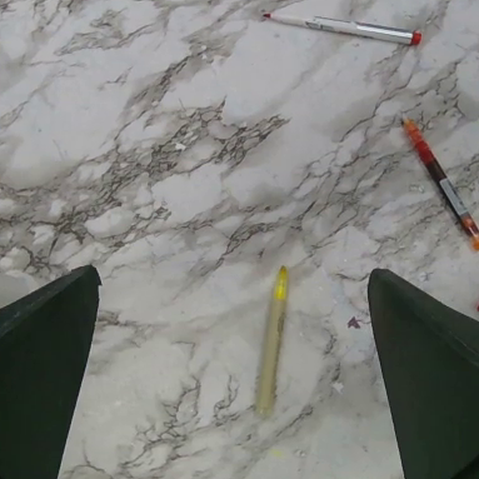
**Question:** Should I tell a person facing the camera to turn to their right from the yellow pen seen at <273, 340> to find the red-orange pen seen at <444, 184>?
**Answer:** no

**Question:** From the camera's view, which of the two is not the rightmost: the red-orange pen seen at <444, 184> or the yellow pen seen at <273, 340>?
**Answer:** the yellow pen

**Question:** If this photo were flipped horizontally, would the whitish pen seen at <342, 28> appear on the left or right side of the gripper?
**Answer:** left

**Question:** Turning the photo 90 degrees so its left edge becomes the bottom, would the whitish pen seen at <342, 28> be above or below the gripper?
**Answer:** above

